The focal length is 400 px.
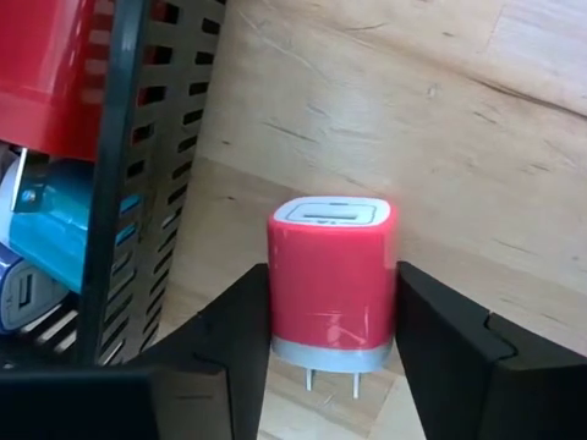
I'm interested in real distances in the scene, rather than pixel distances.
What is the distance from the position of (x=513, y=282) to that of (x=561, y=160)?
3.3 centimetres

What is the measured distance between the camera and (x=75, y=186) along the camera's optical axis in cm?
9.9

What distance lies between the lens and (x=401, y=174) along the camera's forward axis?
0.334 feet

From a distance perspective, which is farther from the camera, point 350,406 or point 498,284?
point 350,406

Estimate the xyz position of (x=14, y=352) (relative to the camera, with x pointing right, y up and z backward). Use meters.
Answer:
(-0.084, -0.040, -0.121)

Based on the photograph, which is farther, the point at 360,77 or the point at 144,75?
the point at 360,77

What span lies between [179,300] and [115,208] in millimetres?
69

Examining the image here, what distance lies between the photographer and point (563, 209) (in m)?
0.094

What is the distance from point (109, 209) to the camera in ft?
0.234

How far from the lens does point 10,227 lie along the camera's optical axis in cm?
10.0

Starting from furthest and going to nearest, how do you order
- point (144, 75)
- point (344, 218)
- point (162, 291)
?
point (162, 291) → point (344, 218) → point (144, 75)

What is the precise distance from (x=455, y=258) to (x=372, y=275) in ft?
0.105

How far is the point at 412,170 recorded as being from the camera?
0.331 ft

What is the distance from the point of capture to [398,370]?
0.119 meters

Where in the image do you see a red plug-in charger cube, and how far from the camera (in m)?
(332, 284), 0.086 m

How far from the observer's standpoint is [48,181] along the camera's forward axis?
9.8 cm

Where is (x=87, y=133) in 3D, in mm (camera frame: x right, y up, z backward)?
(-43, 18, -83)

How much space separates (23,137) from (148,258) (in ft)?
0.120
